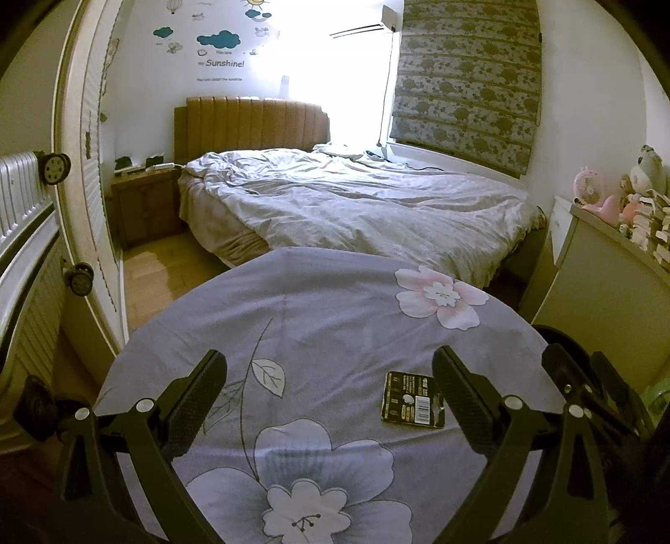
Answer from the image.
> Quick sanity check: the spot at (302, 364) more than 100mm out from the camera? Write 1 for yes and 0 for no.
1
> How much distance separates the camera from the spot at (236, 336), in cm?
26.8cm
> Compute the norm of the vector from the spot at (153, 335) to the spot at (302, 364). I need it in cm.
17.4cm
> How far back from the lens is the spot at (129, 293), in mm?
1096mm
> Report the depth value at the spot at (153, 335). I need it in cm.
23.6cm
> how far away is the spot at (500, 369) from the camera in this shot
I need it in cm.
24.9cm
